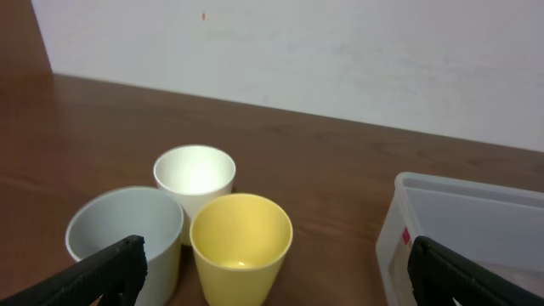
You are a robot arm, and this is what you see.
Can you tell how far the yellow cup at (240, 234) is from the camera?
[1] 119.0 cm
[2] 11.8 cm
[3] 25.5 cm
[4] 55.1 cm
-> [3]
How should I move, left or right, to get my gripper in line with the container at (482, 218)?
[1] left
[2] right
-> [2]
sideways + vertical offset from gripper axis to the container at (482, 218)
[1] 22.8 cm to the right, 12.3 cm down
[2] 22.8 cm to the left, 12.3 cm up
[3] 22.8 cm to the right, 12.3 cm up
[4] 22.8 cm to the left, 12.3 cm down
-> [1]
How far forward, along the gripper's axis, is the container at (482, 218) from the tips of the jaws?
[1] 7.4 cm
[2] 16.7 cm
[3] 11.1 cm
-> [2]
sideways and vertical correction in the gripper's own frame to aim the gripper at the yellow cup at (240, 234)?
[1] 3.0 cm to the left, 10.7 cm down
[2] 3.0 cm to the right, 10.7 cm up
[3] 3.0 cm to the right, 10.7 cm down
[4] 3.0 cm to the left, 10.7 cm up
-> [1]
